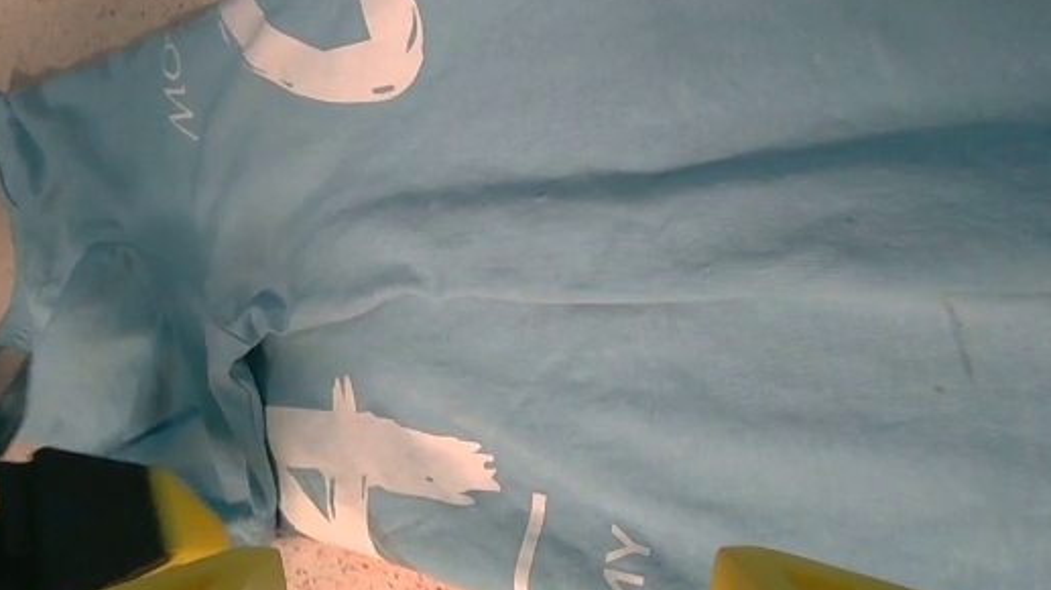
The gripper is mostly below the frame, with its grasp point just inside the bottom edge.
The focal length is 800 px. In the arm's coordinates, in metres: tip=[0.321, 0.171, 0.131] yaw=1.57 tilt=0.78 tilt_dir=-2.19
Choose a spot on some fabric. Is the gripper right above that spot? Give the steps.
Fabric: at (633, 214)
Where the gripper would land: (815, 418)
Gap right in the picture ~ -0.047 m
Gap up in the picture ~ 0.049 m
Picture right, in the arm's axes = (cos(yaw), sin(yaw)) = (cos(1.57), sin(1.57)) = (0.001, 1.000)
Picture up, in the arm's axes = (-sin(yaw), cos(yaw)) = (-1.000, 0.001)
Move = gap right * picture right + gap up * picture up = -0.047 * (0.001, 1.000) + 0.049 * (-1.000, 0.001) = (-0.049, -0.047) m
New position = tip + move = (0.321, 0.171) + (-0.049, -0.047) = (0.272, 0.124) m
Length of the move = sqrt((-0.049)**2 + (-0.047)**2) = 0.068 m
Lined up (within 0.02 m)? 0.068 >= 0.02, so no
